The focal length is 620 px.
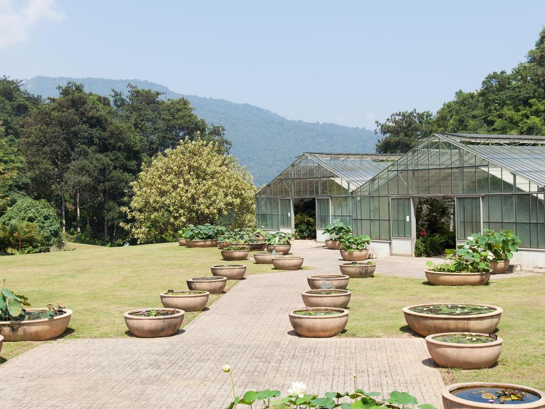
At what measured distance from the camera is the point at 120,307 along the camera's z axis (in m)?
16.8

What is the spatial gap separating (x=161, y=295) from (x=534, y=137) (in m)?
24.7

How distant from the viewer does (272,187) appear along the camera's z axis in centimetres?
4370

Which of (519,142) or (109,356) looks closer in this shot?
(109,356)

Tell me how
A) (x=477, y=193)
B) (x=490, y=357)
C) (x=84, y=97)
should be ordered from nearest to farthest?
(x=490, y=357) → (x=477, y=193) → (x=84, y=97)

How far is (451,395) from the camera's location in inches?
286

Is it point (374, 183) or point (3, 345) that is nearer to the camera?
point (3, 345)

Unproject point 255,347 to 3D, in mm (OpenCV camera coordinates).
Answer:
(-326, 2783, 12095)

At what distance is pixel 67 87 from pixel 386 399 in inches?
2466

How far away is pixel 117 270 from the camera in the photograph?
84.1ft

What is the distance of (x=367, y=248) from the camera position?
95.9ft

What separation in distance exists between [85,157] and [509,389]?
58.2 meters

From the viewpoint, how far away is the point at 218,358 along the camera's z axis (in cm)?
1130

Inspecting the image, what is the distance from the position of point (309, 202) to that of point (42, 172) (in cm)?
2901

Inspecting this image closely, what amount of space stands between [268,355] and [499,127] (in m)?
61.0

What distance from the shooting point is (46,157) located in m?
60.8

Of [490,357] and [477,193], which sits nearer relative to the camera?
[490,357]

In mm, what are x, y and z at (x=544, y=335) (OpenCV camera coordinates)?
(5343, 2559, 12187)

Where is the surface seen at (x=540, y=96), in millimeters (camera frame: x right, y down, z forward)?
(29181, -11737, 67186)

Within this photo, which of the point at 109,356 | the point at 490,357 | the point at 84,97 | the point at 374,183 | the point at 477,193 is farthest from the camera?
the point at 84,97

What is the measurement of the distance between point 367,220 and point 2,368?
23527 mm

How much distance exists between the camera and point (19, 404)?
8889 millimetres

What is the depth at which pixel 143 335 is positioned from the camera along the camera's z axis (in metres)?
13.2
